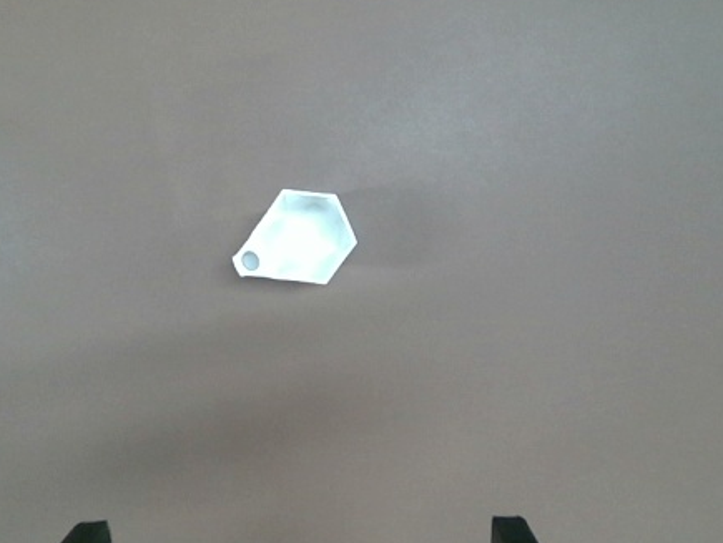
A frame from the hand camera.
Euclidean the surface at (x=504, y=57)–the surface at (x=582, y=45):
74 mm
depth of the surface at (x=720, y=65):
619 mm
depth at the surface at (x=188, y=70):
625 mm
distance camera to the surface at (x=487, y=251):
641 mm
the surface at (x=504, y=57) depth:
620 mm
